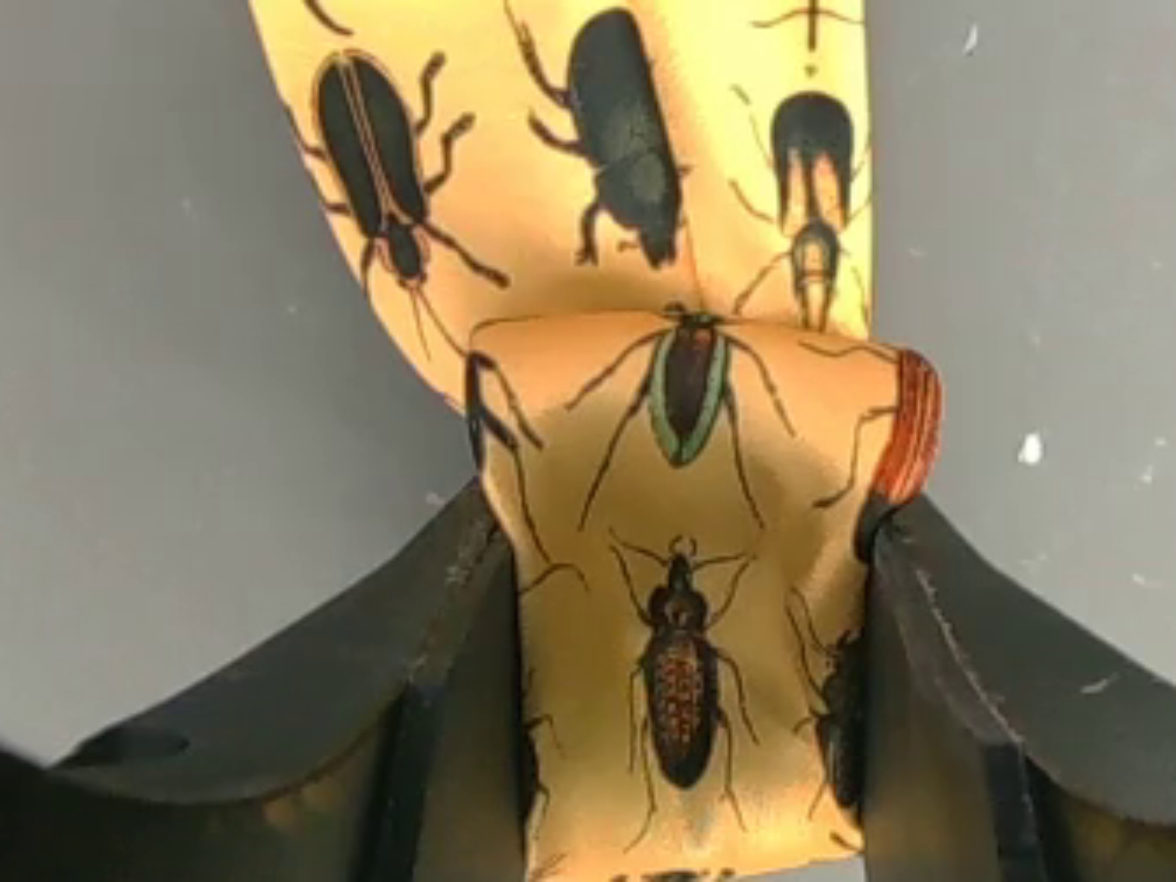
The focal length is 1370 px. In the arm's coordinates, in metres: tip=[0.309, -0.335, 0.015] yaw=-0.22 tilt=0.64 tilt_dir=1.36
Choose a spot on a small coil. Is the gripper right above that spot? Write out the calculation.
Small coil: at (677, 484)
Spot straight below the gripper: (695, 486)
Error right in the picture ≈ 0.000 m
Error up in the picture ≈ 0.010 m
Picture right, in the arm's axes = (cos(yaw), sin(yaw)) = (cos(-0.22), sin(-0.22)) = (0.976, -0.218)
Picture up, in the arm's axes = (-sin(yaw), cos(yaw)) = (0.218, 0.976)
Move = error right × picture right + error up × picture up = 0.000 × (0.976, -0.218) + 0.010 × (0.218, 0.976) = (0.002, 0.010) m
Target = tip + move = (0.309, -0.335) + (0.002, 0.010) = (0.311, -0.325) m
Length of the move = √(0.002² + 0.010²) = 0.010 m
Lined up (within 0.02 m)? 0.010 < 0.02, so yes
